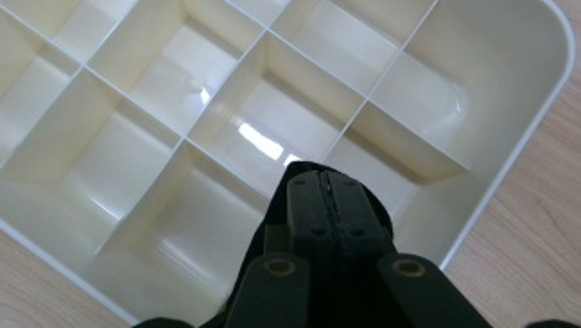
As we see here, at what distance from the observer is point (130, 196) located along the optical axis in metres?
0.215

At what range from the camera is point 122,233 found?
0.582 feet

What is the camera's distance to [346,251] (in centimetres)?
7.7

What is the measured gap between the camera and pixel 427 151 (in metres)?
0.186

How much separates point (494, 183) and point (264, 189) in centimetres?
11.6

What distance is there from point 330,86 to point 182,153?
3.09 inches

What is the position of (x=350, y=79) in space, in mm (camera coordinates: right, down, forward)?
(35, -49, 230)

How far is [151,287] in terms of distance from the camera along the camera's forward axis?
0.173m

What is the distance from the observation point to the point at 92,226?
0.200 metres

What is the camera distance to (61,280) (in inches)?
8.29

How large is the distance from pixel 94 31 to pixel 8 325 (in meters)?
0.171

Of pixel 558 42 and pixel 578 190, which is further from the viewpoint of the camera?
pixel 578 190

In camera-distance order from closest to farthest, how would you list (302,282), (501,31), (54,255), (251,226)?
(302,282) → (54,255) → (501,31) → (251,226)

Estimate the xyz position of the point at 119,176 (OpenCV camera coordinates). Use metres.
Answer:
(-0.096, 0.007, 0.217)

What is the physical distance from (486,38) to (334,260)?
16.4 centimetres

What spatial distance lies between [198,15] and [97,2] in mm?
64

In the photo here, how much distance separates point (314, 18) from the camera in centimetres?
23.5

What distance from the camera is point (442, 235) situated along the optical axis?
15.9 centimetres

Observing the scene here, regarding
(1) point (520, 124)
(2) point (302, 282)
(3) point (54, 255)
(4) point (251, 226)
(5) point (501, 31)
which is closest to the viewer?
(2) point (302, 282)

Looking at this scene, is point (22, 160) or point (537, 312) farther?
point (537, 312)

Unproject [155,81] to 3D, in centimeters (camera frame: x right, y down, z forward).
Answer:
(-7.8, -4.7, 22.6)

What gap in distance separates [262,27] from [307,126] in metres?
0.063

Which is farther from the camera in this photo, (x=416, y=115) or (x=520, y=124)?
(x=416, y=115)
